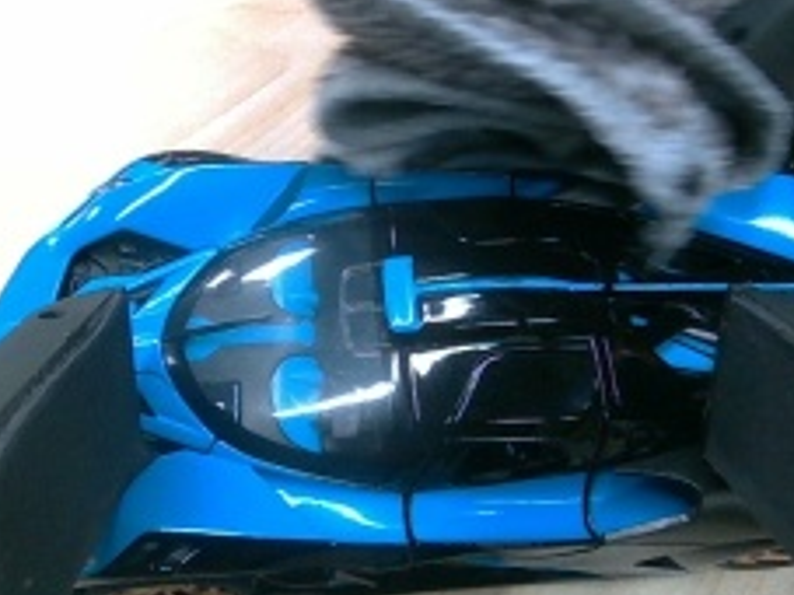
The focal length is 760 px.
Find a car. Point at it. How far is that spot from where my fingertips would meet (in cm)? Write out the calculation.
Where the fingertips would meet: at (415, 334), depth ≈ 11.4 cm
Car: at (424, 344), depth ≈ 10.1 cm
Forward = object depth - fingertip depth = 10.1 - 11.4 = -1.3 cm
Right of the fingertips ≈ 0.0 cm
Down from the fingertips ≈ 0.1 cm
Straight-line distance = √(forward² + right² + down²) = √((-1.3)² + 0.0² + 0.1²) = 1.3 cm
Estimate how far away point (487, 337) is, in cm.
10.1
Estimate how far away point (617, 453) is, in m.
0.101
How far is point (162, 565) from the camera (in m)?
0.086
